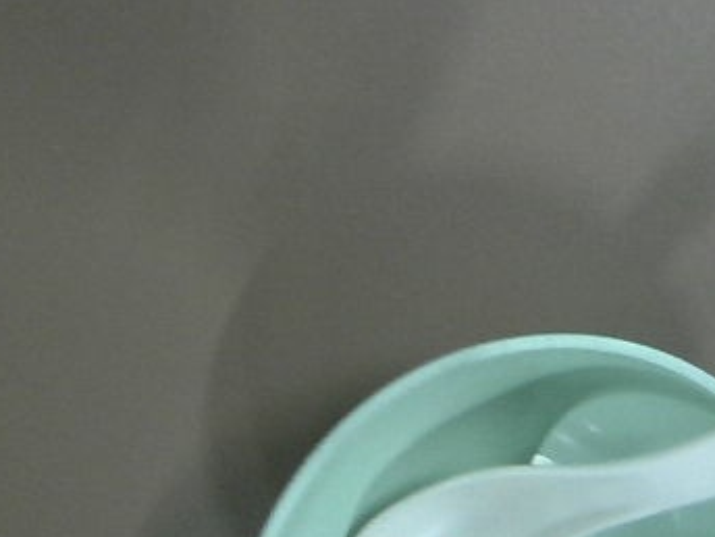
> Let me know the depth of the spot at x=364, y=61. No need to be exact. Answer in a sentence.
The distance between the lens and the spot at x=364, y=61 is 26 cm.
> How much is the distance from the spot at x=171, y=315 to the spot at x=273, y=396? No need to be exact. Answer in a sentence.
Measured point to point, the spot at x=171, y=315 and the spot at x=273, y=396 are 3 cm apart.
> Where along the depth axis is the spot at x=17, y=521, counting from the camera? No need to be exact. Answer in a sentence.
As far as I can tell, the spot at x=17, y=521 is 26 cm from the camera.
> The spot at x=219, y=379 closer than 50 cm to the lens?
yep
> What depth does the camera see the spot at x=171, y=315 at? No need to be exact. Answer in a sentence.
As far as I can tell, the spot at x=171, y=315 is 26 cm from the camera.
